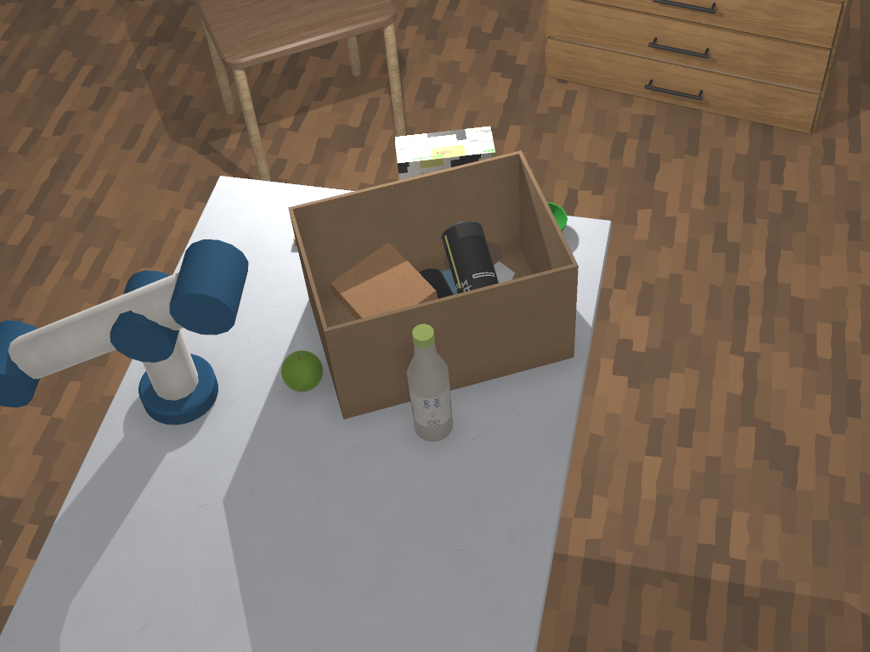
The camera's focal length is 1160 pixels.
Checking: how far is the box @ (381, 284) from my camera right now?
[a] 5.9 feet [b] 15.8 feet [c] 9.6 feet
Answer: a
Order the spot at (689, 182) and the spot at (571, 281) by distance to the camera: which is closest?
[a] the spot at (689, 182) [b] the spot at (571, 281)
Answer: b
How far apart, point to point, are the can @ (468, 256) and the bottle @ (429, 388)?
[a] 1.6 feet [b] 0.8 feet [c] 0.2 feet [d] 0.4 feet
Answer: b
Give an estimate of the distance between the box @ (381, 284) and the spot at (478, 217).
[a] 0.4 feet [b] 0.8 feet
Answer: b
